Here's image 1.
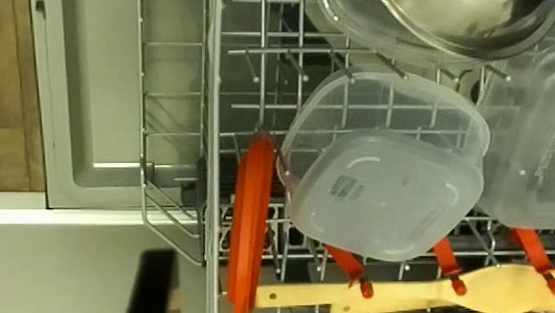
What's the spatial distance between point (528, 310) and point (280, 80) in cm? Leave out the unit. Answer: 36.0
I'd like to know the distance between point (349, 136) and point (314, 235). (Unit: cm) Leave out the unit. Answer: 11.1
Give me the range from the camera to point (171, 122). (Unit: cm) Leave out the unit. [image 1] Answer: 102.2
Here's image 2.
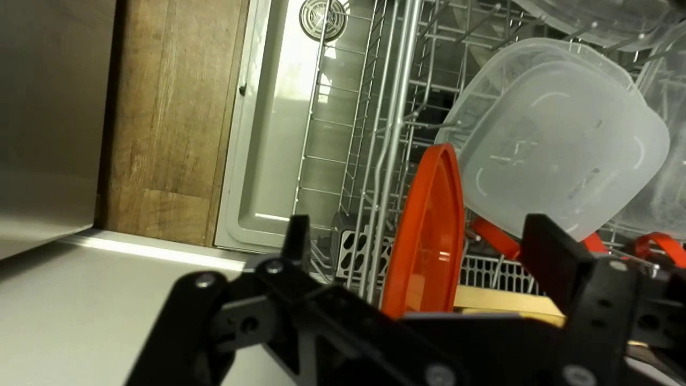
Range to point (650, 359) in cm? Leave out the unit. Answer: 39.8
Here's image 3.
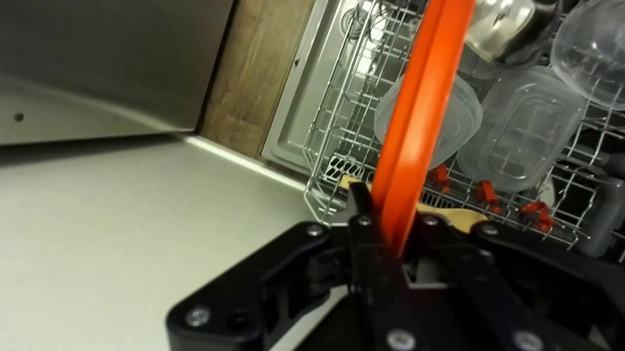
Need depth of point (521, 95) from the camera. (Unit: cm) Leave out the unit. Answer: 57.8
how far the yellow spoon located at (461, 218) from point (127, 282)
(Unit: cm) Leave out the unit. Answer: 57.2
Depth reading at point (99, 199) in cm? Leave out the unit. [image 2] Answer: 87.4
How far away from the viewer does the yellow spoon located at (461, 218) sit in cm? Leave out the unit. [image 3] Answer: 68.9
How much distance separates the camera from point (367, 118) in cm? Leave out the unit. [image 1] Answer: 60.4
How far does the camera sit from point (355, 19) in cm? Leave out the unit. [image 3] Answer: 98.7
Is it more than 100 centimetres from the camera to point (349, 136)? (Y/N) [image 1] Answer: N
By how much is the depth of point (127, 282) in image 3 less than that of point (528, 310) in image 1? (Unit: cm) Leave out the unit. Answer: 30.5
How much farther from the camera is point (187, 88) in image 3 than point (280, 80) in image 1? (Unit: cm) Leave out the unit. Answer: 40.1
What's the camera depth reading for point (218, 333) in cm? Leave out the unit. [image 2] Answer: 10.3
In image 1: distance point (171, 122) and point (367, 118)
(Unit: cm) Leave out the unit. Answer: 47.2
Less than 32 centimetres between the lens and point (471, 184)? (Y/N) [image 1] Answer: N
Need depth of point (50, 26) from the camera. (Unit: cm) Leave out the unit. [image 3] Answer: 57.5
